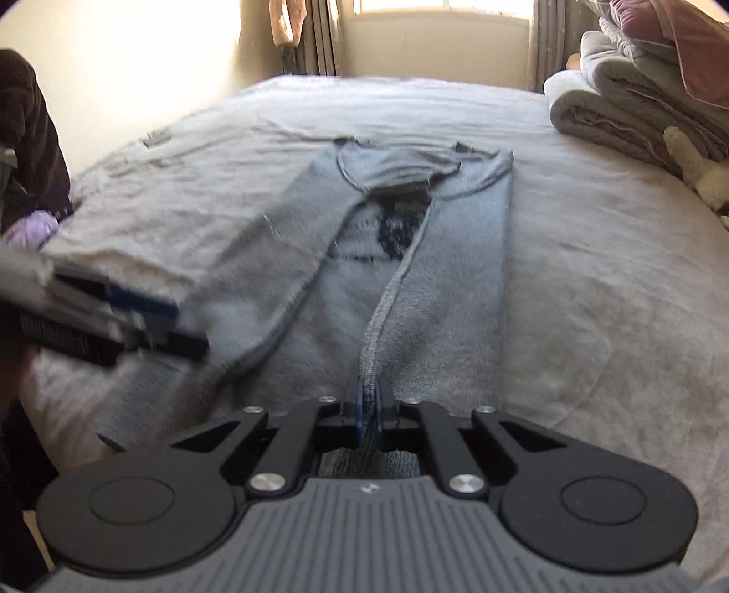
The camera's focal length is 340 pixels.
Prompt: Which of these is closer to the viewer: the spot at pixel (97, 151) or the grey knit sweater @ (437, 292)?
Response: The grey knit sweater @ (437, 292) is nearer the lens.

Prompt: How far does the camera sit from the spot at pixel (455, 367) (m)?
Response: Maybe 0.181 meters.

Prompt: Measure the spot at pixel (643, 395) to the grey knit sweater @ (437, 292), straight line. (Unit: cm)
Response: About 16.7 centimeters.

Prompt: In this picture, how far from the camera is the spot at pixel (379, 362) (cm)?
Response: Maybe 17.2 centimeters.

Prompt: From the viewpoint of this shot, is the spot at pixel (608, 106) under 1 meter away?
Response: yes

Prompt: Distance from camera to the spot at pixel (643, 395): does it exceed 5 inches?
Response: yes

